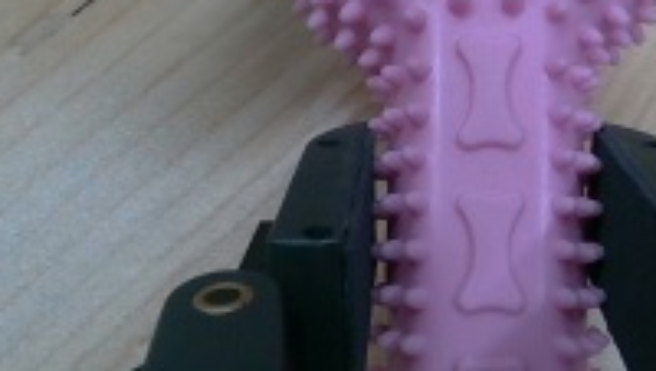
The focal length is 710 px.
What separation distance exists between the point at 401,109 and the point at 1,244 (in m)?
0.09

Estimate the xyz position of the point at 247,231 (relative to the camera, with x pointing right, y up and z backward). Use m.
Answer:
(-0.014, -0.008, -0.130)

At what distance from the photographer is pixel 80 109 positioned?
138 millimetres

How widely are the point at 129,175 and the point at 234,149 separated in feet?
0.06

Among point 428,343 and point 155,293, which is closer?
point 428,343

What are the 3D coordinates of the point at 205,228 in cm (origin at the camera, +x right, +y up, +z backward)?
(-2.1, -0.7, -13.1)

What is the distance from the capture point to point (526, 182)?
0.08 metres

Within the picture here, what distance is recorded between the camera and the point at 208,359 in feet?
0.21

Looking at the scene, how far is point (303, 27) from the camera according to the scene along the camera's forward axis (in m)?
0.14

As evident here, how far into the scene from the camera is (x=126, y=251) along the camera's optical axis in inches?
5.22

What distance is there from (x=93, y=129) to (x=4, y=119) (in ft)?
0.06

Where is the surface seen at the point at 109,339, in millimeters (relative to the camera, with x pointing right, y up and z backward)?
(-37, -26, -130)

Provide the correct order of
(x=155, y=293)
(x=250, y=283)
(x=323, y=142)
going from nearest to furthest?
(x=250, y=283) < (x=323, y=142) < (x=155, y=293)

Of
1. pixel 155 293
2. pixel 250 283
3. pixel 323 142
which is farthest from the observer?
pixel 155 293

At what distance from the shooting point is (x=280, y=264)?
0.243ft

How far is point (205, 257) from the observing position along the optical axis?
0.429 feet

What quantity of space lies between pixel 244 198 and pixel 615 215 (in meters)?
0.07

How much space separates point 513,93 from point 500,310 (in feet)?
0.08

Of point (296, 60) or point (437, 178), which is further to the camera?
point (296, 60)

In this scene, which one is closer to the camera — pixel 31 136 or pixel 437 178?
pixel 437 178

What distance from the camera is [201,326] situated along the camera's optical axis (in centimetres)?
6.7

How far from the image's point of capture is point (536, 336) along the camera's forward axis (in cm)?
7.6
